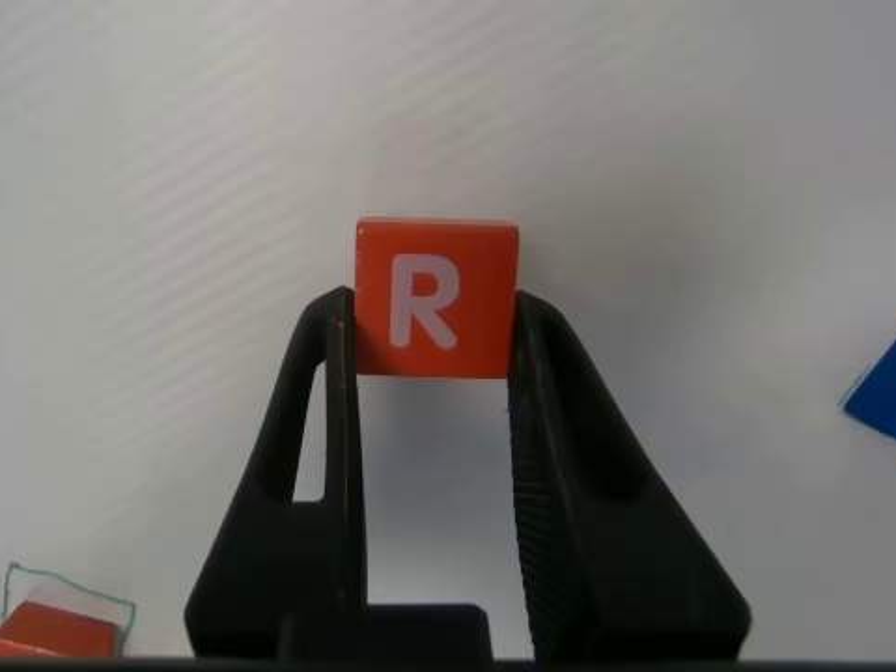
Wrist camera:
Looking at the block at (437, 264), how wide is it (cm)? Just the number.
3.0
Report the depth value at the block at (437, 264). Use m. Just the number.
0.114
